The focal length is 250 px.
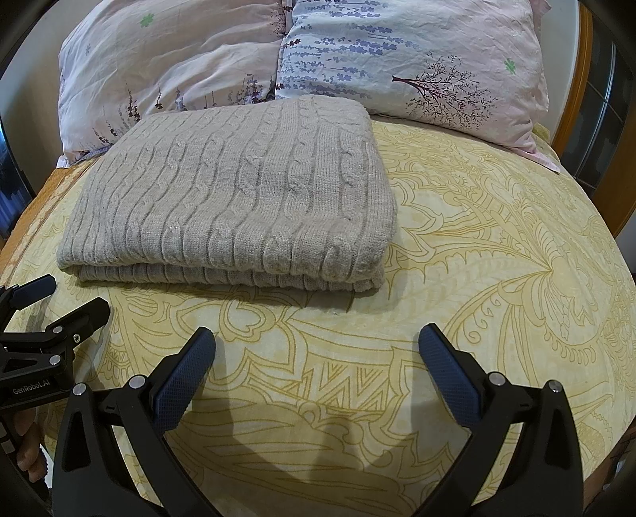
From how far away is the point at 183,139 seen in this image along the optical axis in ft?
0.439

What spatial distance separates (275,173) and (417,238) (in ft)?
0.306

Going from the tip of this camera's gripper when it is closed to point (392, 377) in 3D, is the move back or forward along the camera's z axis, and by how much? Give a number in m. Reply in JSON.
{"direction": "back", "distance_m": 0.031}

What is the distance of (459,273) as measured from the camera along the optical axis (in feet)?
0.423

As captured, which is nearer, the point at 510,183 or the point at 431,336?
the point at 431,336

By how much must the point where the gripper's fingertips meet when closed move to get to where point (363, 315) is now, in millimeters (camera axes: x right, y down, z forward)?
(21, -9, -12)

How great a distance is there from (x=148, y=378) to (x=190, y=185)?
0.101 metres

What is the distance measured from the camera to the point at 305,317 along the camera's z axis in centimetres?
11.7

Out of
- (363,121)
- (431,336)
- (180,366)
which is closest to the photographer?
(180,366)

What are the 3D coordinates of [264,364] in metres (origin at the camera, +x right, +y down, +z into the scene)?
(-0.024, 0.048, 0.103)

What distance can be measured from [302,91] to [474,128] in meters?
0.230

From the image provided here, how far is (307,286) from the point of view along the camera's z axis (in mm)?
117

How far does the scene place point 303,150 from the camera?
0.125 metres

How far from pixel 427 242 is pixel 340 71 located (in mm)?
230

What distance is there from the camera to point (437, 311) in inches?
4.55

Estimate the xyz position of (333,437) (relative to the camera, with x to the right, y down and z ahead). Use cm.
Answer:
(0.7, 7.5, 8.3)

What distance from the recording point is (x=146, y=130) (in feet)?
0.519

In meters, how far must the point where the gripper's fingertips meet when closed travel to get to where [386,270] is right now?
0.048

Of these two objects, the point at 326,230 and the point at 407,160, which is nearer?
the point at 326,230

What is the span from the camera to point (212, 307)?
119 millimetres

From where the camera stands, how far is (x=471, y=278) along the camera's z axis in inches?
4.98

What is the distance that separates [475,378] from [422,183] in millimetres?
159

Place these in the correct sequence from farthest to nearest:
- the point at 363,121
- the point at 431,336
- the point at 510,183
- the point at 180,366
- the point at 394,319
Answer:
the point at 510,183 > the point at 363,121 > the point at 394,319 > the point at 431,336 > the point at 180,366

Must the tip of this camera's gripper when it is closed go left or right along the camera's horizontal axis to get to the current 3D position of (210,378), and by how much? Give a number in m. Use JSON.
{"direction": "left", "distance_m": 0.051}

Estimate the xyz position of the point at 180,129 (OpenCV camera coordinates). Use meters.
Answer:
(-0.106, -0.100, 0.148)

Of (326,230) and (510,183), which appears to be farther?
(510,183)

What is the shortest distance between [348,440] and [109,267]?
0.167 meters
